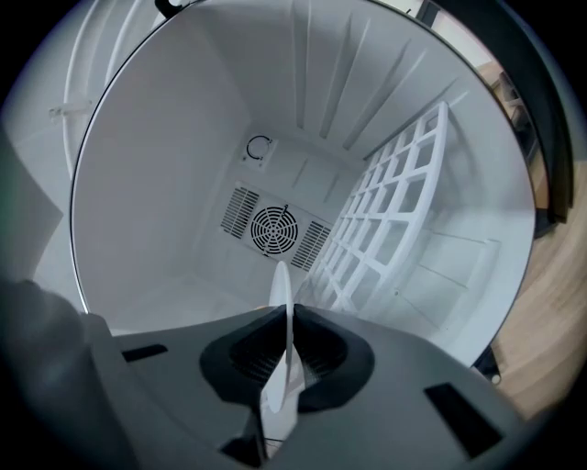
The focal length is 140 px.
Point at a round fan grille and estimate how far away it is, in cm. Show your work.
Location: (273, 228)
Opposite edges: (272, 206), (275, 253)
Size in pixels = sqrt((275 - 272)^2 + (253 - 206)^2) = 47 px
Physical size: about 8.1 cm
Depth = focal length * physical size / size in pixels = 140 * 8.1 / 47 = 24.1 cm
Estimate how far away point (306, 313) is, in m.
0.09
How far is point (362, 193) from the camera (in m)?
0.15
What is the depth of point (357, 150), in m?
0.18
